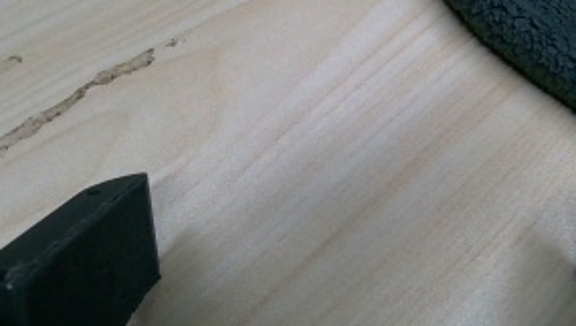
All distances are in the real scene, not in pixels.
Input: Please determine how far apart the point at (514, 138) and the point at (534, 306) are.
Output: I'd say 42 millimeters.
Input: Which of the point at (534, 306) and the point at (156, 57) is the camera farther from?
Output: the point at (156, 57)
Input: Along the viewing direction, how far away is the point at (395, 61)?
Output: 121 millimeters.
